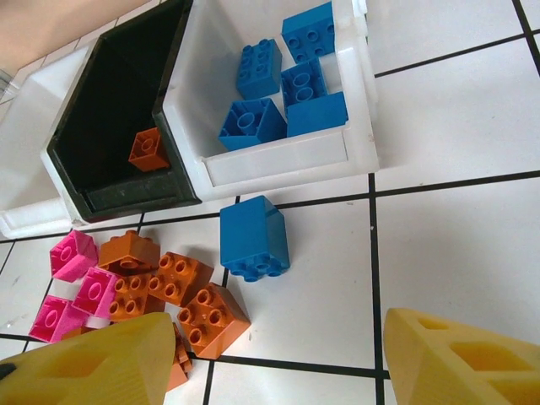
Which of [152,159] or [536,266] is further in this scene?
[152,159]

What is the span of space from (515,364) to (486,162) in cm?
15.2

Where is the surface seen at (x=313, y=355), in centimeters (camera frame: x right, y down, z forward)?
(2.4, 8.1, 18.0)

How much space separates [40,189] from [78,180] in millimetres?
130

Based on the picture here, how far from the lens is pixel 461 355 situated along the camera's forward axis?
0.228ft

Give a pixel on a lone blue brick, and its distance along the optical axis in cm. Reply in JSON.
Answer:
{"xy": [254, 237], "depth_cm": 19.3}

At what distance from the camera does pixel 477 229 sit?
0.171m

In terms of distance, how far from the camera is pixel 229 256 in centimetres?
19.5

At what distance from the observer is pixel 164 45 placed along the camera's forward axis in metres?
0.318

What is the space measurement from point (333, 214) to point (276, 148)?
0.184 ft

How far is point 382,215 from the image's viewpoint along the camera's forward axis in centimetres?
19.7

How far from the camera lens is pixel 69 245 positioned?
0.291 metres

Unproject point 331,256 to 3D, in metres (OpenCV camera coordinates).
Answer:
(0.037, 0.030, 0.200)

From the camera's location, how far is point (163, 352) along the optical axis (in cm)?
8.5

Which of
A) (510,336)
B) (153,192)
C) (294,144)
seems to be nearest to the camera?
(510,336)

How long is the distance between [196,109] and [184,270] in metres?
0.107

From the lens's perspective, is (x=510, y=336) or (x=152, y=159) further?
(x=152, y=159)

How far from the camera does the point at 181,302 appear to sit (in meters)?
0.212
